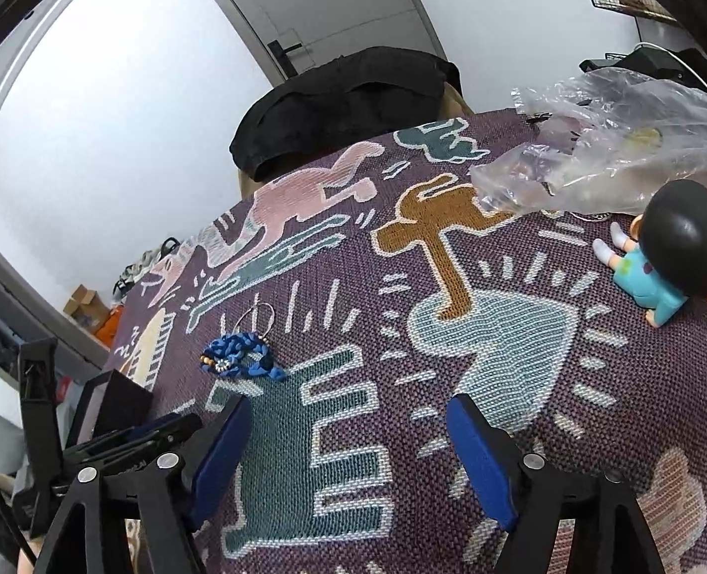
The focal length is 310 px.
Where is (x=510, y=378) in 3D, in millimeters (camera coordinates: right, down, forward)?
(89, 49, 152)

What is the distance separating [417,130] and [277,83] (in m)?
1.30

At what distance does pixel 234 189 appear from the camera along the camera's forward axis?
164.0 cm

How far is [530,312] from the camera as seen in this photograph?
0.565 feet

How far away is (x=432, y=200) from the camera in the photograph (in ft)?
0.96

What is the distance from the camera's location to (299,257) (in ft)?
1.05

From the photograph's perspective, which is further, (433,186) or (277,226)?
(277,226)

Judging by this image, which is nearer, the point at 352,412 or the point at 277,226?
the point at 352,412

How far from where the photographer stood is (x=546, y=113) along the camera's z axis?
0.22m

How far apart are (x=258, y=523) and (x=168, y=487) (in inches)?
5.22

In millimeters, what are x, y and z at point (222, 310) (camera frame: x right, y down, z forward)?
(-149, 25, 328)

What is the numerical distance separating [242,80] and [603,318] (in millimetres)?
1696

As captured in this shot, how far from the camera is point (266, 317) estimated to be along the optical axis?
281 mm

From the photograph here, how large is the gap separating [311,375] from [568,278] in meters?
0.20

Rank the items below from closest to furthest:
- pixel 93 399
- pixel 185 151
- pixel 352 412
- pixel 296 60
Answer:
pixel 352 412
pixel 93 399
pixel 296 60
pixel 185 151

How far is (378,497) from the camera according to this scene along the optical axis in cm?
13.6

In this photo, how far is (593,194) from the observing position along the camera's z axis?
6.16 inches

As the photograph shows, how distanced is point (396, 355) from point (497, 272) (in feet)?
0.31

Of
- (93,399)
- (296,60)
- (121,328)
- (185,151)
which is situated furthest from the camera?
(185,151)

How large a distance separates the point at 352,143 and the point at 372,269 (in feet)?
1.31

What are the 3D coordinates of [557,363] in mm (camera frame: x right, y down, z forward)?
(117, 40, 143)

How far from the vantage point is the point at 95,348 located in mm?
2017
